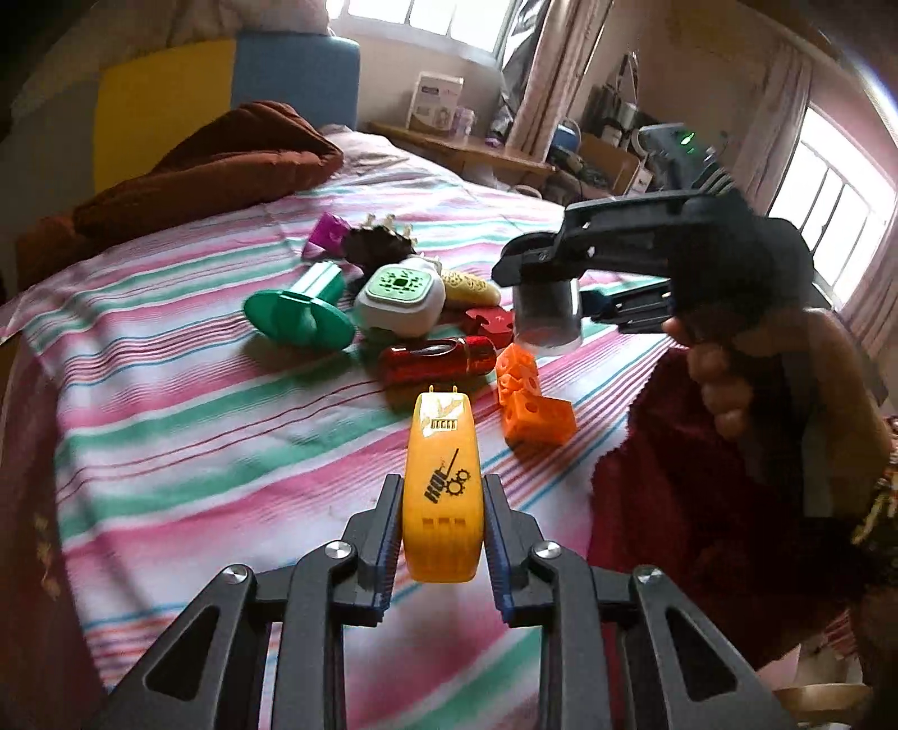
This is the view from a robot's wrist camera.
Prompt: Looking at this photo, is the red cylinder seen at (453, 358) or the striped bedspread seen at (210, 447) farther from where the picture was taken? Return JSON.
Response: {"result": "red cylinder"}

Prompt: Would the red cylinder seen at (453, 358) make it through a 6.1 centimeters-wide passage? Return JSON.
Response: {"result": true}

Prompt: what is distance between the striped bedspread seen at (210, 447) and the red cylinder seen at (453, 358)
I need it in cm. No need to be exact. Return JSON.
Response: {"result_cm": 15}

